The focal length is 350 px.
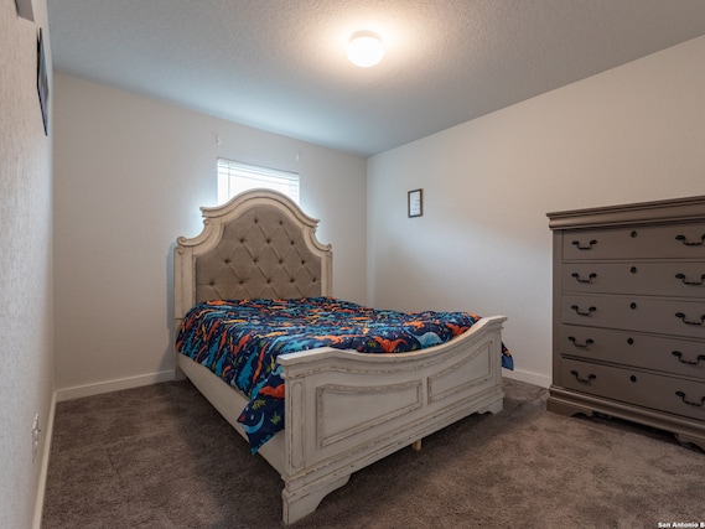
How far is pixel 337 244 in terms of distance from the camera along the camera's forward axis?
4.24 meters

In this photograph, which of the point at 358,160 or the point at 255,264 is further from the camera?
the point at 358,160

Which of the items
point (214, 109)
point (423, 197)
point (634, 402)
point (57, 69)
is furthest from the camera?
point (423, 197)

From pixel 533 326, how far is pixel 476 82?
6.65 feet

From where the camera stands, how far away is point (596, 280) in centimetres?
216

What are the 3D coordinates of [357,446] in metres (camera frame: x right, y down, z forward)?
(0.03, 0.81, 1.56)

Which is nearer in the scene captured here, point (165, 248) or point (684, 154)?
point (684, 154)

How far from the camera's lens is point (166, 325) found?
3.10 meters

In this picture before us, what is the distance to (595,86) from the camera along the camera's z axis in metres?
2.54

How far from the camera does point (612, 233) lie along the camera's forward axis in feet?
6.86

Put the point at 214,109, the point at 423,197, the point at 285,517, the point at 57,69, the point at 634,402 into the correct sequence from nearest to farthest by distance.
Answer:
the point at 285,517 < the point at 634,402 < the point at 57,69 < the point at 214,109 < the point at 423,197

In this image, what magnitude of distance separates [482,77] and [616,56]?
0.87m

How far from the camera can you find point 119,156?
2918 mm

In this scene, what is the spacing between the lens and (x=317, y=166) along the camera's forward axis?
4077 mm

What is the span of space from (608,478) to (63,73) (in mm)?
4254

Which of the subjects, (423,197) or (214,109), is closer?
(214,109)

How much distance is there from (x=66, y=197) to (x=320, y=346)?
2484 millimetres

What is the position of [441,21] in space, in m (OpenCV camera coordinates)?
(0.52, -1.41, 2.01)

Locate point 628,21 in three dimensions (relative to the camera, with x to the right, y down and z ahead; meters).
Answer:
(1.61, -1.41, 1.96)

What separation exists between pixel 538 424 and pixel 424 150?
2.82 m

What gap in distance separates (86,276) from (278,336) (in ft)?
6.50

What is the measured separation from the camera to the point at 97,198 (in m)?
2.84

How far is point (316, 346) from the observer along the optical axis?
4.97ft
